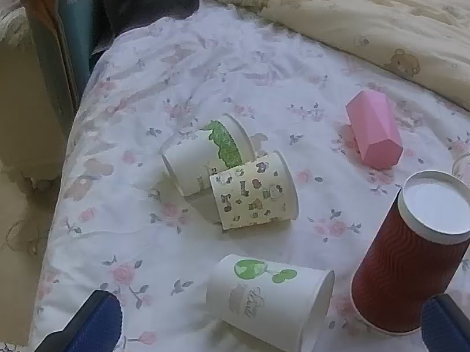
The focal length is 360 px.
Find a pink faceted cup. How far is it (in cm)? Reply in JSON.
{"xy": [375, 135], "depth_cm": 41.6}
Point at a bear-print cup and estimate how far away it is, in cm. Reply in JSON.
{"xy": [253, 193], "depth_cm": 31.8}
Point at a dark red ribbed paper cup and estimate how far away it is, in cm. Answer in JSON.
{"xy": [413, 257], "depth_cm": 22.4}
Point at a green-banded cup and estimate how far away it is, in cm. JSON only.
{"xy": [205, 158], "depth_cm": 34.9}
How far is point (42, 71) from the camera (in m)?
0.496
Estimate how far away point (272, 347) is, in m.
0.264
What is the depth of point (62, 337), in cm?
7.8
